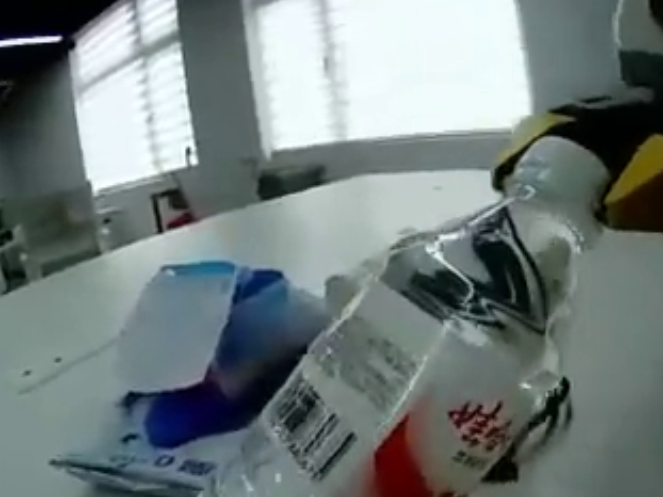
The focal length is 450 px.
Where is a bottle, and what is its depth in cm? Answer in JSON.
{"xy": [410, 397], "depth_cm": 8.6}
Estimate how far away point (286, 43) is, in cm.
260.2
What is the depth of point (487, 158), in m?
2.256
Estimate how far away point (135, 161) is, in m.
3.680
